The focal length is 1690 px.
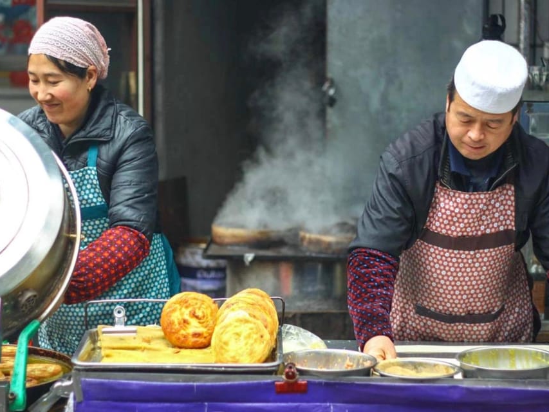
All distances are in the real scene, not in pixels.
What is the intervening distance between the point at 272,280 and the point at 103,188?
421cm

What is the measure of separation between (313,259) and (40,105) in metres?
4.14

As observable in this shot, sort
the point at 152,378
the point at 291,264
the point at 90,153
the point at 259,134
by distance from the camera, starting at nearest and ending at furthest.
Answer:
the point at 152,378
the point at 90,153
the point at 291,264
the point at 259,134

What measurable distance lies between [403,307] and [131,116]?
1.22 metres

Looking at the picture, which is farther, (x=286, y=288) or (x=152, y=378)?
(x=286, y=288)

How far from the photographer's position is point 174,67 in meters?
13.3

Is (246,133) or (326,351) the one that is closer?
(326,351)

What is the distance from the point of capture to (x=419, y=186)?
19.0 feet

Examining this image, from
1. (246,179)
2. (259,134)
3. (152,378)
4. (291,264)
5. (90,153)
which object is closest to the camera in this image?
(152,378)

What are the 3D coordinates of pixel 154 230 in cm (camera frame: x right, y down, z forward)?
(-46, 9, 652)

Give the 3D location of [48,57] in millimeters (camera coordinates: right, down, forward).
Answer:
(-764, -502, 5730)

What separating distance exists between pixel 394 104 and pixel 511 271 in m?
6.11

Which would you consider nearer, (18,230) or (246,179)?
(18,230)

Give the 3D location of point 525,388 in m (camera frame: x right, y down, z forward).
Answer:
(0.58, 0.42, 3.93)

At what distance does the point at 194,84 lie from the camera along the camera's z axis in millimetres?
13984

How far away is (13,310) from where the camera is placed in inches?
163

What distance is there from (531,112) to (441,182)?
3.18 metres

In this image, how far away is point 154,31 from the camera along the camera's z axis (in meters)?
12.6

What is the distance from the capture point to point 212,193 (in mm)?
14476

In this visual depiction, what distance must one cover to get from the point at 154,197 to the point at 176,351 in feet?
5.27

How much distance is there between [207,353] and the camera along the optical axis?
14.1 ft

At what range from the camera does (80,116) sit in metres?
6.07

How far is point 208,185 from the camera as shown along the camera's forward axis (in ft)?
47.4
